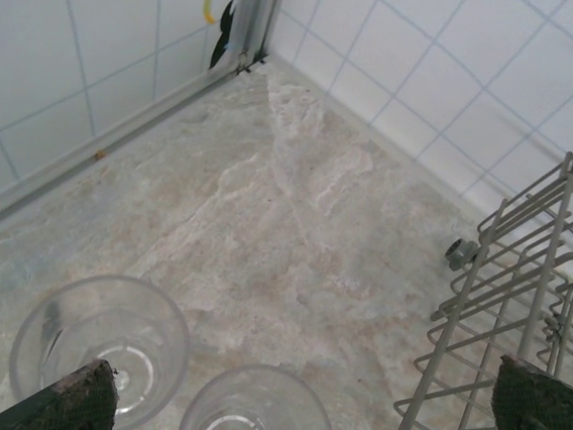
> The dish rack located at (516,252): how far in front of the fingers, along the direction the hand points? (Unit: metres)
Around 0.321 m
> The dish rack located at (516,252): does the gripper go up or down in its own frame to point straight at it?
Down
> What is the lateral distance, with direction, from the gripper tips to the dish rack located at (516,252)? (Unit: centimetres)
24.1 cm right
